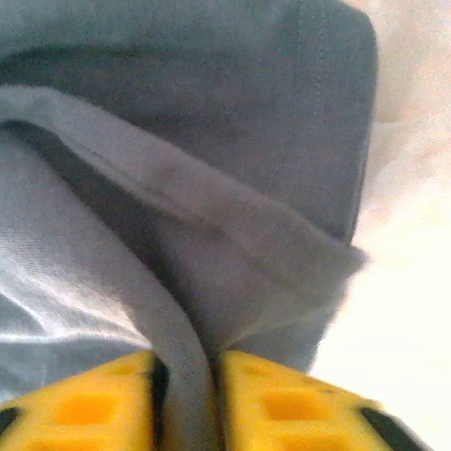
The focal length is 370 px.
Sideways and up-down adjustment to point the claw at the grey cloth near (122, 178)?
Answer: The gripper is lined up with the grey cloth near (122, 178) once it moves 21 millimetres left and 35 millimetres up.
Advance the TCP 21 millimetres along its approach direction: would it remain short of the grey cloth near (122, 178)? Yes or no?
Answer: yes
